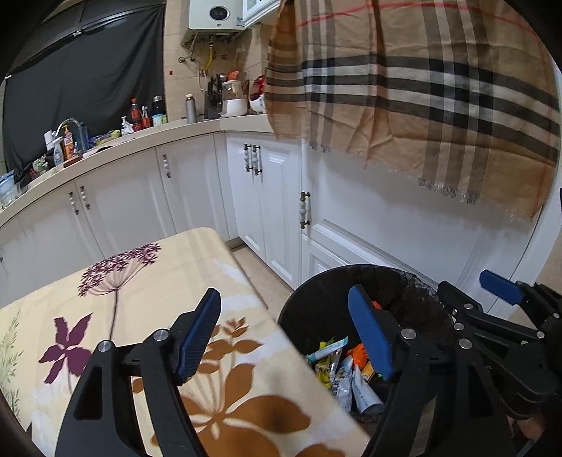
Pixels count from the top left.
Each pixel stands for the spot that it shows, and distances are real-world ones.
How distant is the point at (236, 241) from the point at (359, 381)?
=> About 45.1 in apart.
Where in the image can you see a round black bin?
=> (320, 292)
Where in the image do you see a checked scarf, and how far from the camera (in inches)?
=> (422, 88), 8.3 in
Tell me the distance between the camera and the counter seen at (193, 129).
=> Approximately 33.2 in.
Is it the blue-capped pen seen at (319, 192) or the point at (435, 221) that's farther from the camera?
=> No blue-capped pen in view, so I can't say.
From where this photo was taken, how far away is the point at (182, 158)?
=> The point at (182, 158) sits about 35.2 in away.
